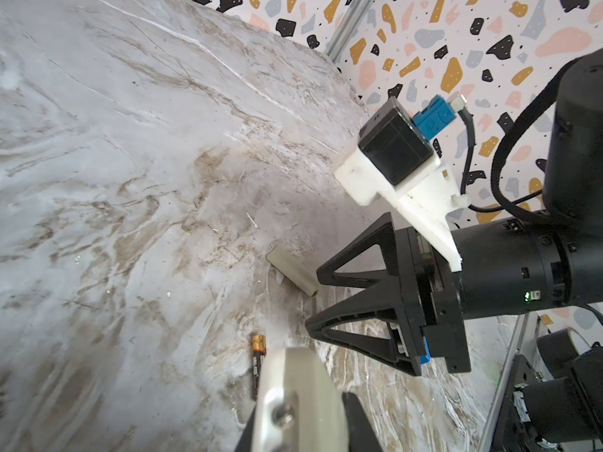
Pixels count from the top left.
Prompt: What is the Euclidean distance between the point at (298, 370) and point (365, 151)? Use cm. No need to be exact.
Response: 11 cm.

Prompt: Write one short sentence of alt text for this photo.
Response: A black robot arm with a two-fingered gripper reaches over a marble-patterned surface with a few small items on it.

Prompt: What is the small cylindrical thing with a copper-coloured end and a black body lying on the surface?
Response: A battery

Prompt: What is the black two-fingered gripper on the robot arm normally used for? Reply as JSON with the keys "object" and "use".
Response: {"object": "robot gripper", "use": "grasping and holding things"}

